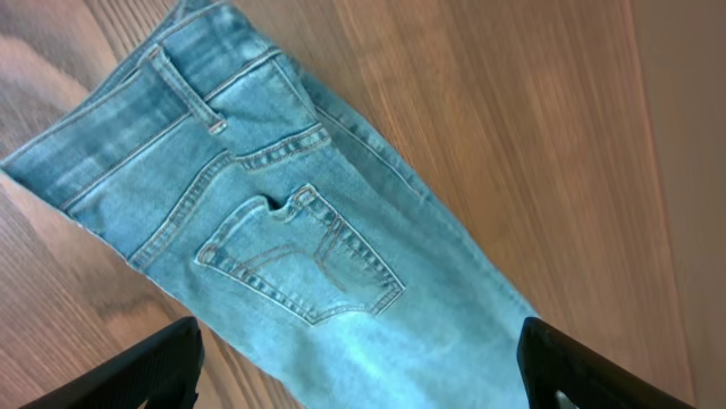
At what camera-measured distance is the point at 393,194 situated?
345 millimetres

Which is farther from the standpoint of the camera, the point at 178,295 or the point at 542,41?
the point at 542,41

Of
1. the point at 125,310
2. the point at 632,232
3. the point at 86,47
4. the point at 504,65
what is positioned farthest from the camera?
the point at 632,232

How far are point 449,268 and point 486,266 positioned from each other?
0.171 ft

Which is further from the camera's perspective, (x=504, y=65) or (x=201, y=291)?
(x=504, y=65)

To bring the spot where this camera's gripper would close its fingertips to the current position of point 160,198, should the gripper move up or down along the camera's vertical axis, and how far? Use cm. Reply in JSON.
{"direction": "up", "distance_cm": 3.9}

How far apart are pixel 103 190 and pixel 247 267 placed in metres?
0.112

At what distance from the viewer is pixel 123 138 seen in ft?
0.805

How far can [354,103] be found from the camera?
325mm

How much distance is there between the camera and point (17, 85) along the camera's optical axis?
0.233 metres

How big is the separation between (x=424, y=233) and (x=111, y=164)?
0.263m

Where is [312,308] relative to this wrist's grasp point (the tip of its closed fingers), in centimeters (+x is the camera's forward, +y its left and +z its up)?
(22.1, 4.3, -5.4)

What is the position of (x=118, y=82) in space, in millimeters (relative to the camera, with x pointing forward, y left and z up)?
(252, 170, 85)

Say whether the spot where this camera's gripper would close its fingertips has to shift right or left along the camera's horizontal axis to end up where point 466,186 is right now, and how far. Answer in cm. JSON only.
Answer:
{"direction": "right", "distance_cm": 10.9}

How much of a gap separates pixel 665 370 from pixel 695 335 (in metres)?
0.076

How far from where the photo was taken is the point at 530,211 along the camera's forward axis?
1.400 feet

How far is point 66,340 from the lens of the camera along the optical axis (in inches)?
10.25

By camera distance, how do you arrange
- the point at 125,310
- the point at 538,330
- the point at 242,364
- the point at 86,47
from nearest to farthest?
the point at 538,330 → the point at 86,47 → the point at 125,310 → the point at 242,364

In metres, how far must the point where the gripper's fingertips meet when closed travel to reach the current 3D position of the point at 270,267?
0.215

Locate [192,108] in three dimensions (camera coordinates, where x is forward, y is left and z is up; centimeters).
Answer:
(25.5, 11.9, 6.8)

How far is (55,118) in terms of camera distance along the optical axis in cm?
24.3

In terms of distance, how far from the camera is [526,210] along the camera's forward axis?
16.70 inches

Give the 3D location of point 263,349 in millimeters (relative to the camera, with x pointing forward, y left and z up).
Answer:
(310, 85, -121)

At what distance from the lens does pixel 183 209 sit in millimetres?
265

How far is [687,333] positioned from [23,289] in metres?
0.857

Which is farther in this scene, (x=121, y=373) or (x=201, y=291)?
(x=201, y=291)

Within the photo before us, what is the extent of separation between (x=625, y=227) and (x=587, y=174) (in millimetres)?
116
